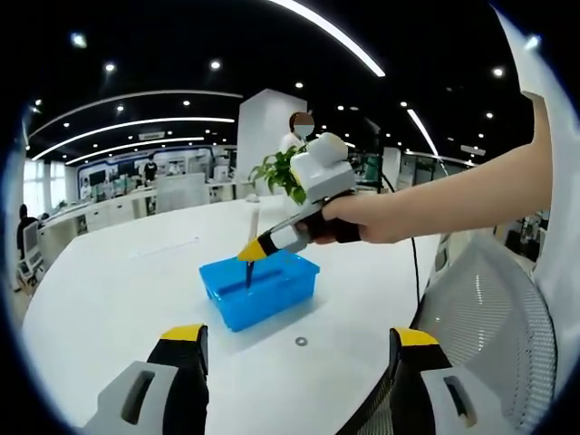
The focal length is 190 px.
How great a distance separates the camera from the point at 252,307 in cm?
23.3

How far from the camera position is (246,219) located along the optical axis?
763 mm

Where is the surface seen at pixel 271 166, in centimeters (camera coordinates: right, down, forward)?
(-12.1, -30.2, 77.6)

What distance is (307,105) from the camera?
3069mm

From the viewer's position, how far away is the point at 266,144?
2.824 m

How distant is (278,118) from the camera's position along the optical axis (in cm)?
278.8

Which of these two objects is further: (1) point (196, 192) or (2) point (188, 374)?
(1) point (196, 192)

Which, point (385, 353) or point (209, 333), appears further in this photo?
point (209, 333)

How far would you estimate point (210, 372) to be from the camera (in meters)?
0.162

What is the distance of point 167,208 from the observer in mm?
1299

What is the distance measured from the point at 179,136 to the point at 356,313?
5.461 m

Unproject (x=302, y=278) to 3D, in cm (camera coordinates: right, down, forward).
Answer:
(0.4, 6.3, 28.6)

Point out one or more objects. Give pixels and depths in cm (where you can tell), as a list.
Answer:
- grey mesh chair (480,326)
- container (258,288)
- loose washer (301,342): 22.3 cm

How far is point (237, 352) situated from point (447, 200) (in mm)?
289

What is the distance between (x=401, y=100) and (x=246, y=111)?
9.855 feet

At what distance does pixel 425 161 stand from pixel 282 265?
559.1cm

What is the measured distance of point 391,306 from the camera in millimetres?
288
